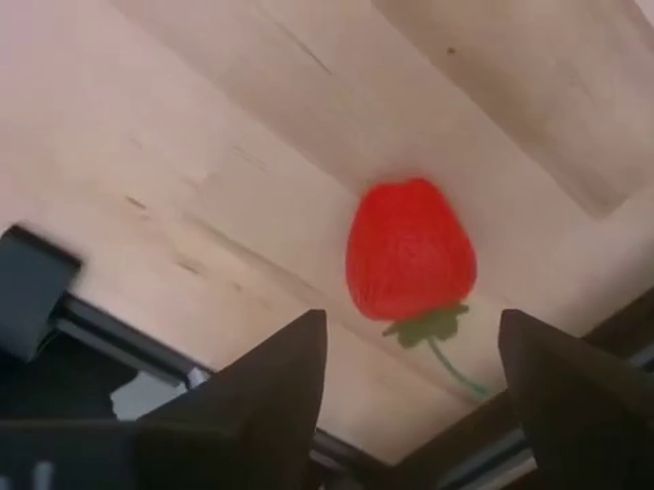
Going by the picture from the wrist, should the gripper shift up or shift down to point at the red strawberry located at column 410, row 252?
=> For the fingers to point right at the red strawberry located at column 410, row 252, the wrist-cam view says move up.
